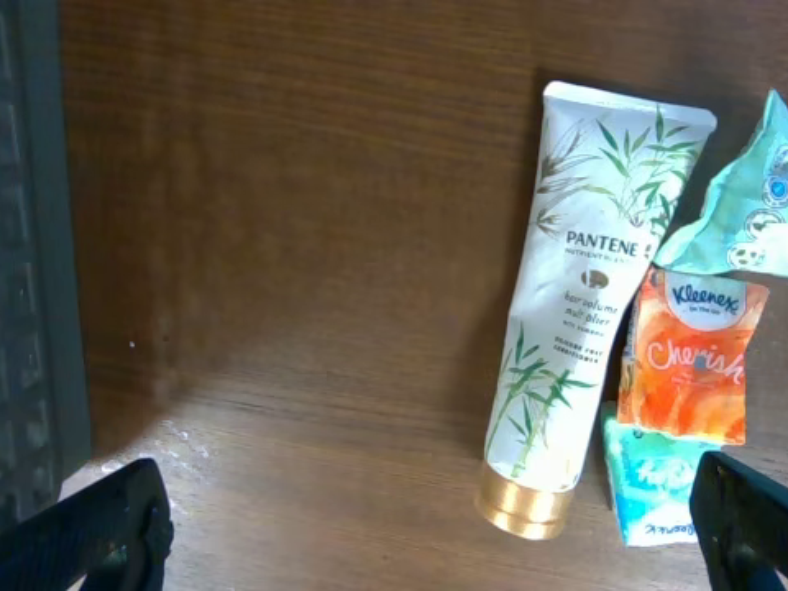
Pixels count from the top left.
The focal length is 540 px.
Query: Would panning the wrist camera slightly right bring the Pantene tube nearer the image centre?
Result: yes
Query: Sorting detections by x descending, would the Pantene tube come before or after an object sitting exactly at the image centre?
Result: before
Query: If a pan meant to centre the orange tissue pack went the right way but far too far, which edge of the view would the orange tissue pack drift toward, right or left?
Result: left
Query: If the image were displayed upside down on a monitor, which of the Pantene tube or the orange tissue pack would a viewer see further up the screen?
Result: the orange tissue pack
